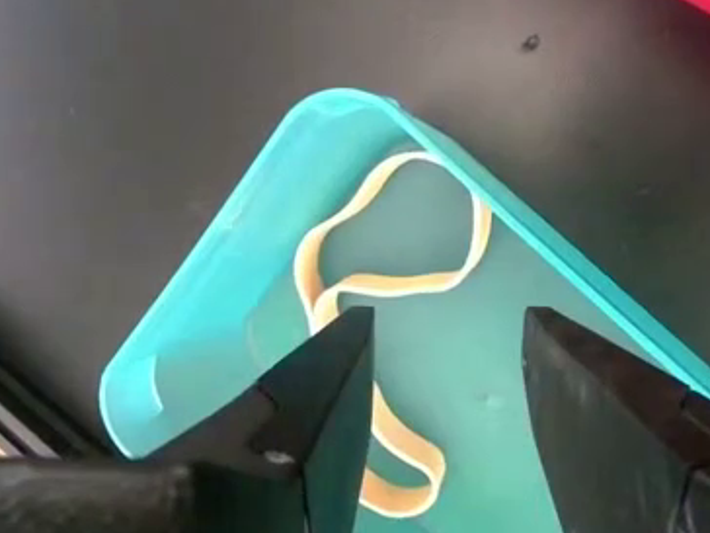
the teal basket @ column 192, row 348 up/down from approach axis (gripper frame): 2.2 in down.
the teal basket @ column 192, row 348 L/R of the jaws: Left.
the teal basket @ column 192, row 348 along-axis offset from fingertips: 3.5 in.
